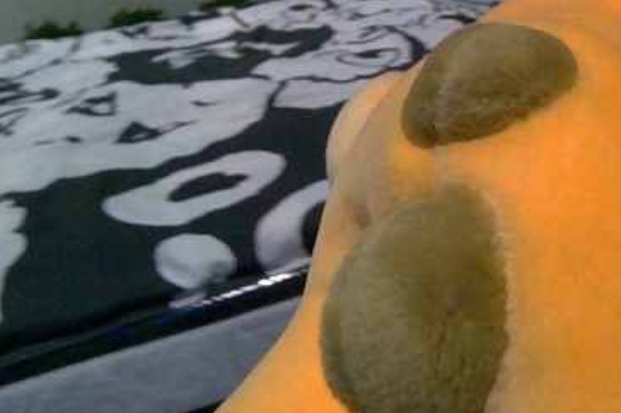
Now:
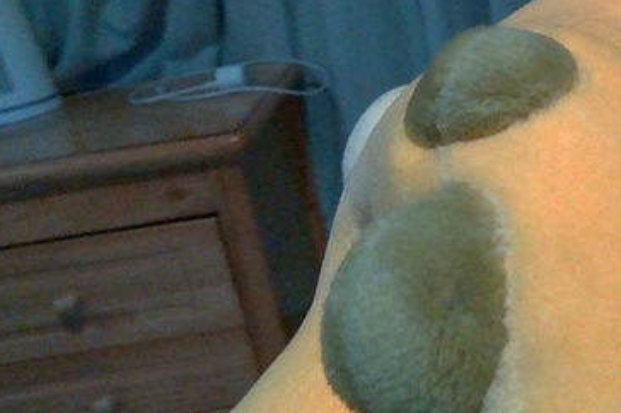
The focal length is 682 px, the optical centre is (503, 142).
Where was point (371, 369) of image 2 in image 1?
on the gripper
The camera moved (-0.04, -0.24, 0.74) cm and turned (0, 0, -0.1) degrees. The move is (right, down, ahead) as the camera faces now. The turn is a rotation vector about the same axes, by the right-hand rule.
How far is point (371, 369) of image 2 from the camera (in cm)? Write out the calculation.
Match in image 1: it moves with the camera, so can't triangulate
Depth ≈ 5.8 cm
